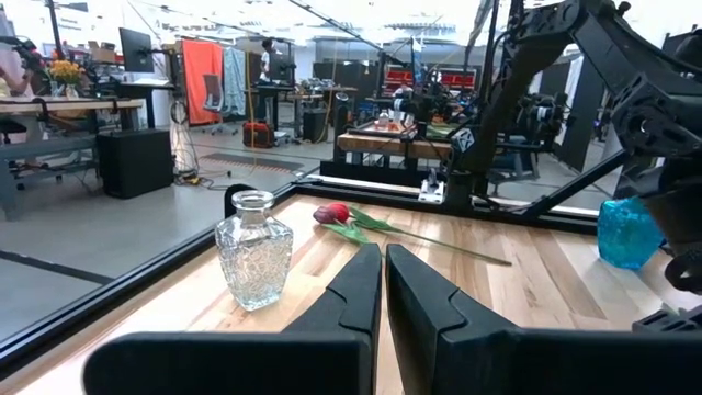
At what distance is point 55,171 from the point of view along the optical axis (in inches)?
130.08

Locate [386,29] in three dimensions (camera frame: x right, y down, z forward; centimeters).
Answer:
(41.5, -213.7, 441.0)

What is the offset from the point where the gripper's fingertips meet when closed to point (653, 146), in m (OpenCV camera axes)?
(0.257, -0.067, 0.203)

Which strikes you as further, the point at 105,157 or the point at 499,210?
the point at 105,157

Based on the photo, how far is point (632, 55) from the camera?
36.2 centimetres

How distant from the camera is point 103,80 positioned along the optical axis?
3.300 metres

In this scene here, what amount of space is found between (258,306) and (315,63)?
189.56 inches

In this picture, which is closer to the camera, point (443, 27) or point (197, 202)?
point (197, 202)

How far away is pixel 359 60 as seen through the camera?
4.588 meters

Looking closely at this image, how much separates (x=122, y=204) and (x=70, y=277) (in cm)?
124.0

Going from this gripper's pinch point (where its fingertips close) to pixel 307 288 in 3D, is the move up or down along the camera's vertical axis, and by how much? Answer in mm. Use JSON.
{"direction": "down", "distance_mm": 94}

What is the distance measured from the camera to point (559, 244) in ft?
2.071

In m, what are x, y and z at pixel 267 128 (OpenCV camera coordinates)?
(-1.205, -1.000, 4.962)

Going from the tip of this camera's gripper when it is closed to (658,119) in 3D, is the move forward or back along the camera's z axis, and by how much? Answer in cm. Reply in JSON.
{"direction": "forward", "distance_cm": 20.2}

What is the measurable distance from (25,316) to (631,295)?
2.299 meters

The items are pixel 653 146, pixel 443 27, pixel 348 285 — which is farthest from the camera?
pixel 443 27

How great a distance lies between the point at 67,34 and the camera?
3.434 m

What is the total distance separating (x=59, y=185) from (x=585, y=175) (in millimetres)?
4317

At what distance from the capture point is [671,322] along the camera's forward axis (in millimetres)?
313

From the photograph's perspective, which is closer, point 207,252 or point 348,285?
point 348,285

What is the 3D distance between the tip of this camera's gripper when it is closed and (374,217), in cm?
60.0

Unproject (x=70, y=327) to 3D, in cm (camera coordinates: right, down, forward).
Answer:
(-28.4, 12.8, 35.2)

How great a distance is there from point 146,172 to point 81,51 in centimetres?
136.2

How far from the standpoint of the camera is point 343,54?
467.1cm

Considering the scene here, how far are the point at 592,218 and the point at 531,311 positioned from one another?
0.412 m

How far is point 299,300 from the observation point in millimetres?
429

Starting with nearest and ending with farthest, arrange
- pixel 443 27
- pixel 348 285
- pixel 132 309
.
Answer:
pixel 348 285
pixel 132 309
pixel 443 27
